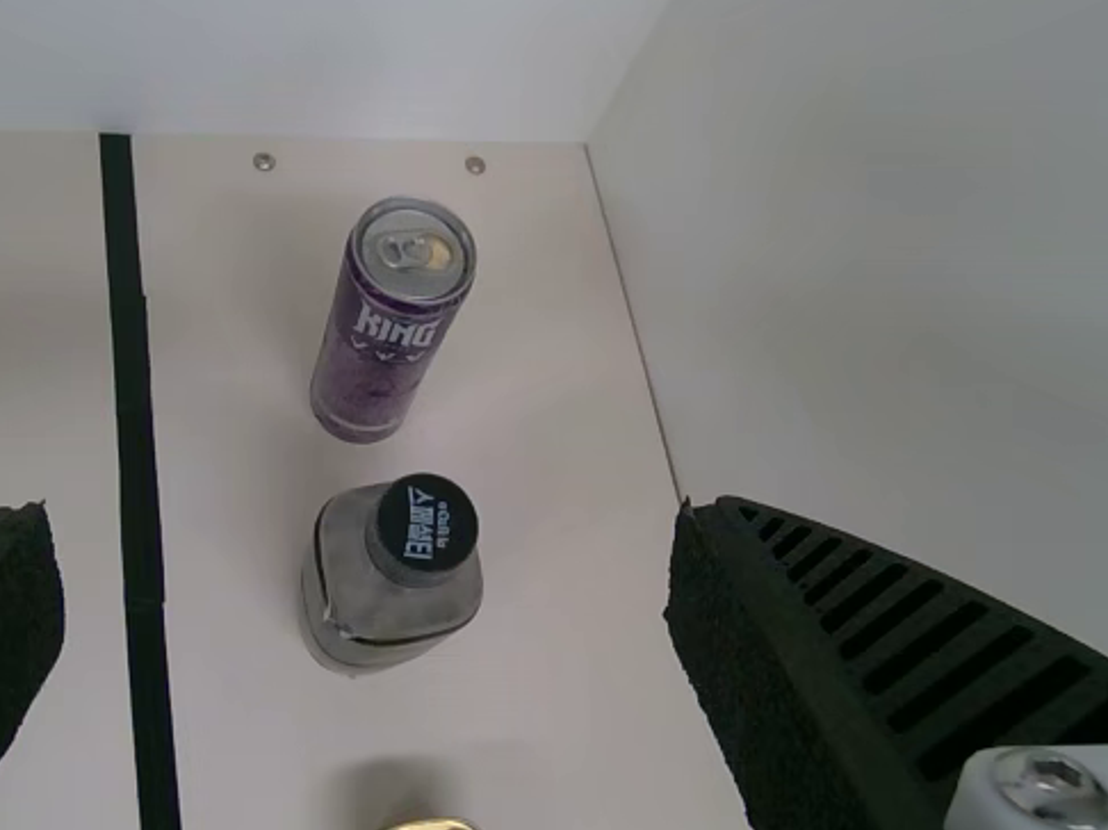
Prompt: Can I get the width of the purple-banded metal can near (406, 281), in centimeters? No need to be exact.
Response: 5

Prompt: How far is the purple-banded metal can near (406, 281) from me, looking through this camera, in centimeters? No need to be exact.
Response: 38

